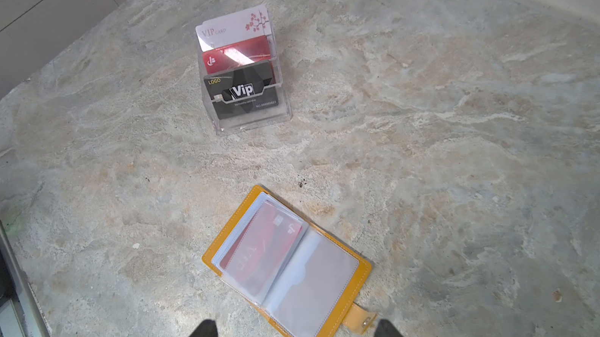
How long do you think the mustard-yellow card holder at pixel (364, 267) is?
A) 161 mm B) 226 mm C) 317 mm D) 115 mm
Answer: A
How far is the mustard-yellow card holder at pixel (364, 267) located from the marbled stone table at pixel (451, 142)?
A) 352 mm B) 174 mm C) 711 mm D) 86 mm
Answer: B
